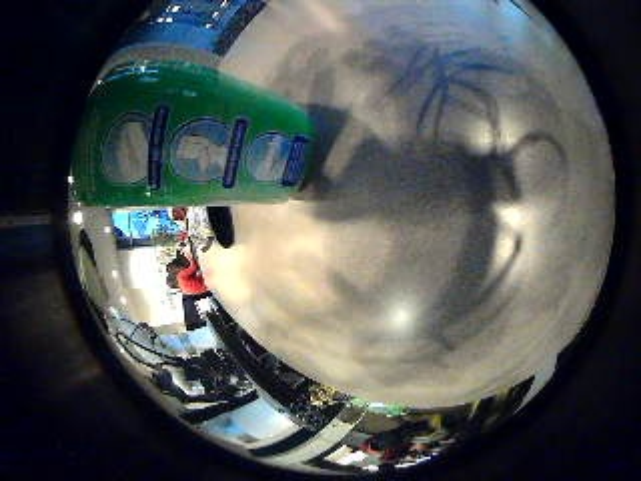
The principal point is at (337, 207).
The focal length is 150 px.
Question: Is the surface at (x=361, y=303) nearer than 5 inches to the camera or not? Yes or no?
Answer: yes

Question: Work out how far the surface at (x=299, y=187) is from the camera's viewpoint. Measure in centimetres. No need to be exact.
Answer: 9 centimetres

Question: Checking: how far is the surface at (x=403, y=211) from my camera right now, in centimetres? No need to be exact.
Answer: 7 centimetres

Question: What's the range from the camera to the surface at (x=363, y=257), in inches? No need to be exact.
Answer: 3 inches

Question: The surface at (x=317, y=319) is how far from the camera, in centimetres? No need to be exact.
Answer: 10 centimetres

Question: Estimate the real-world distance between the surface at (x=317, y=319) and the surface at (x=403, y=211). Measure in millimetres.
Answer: 104 millimetres

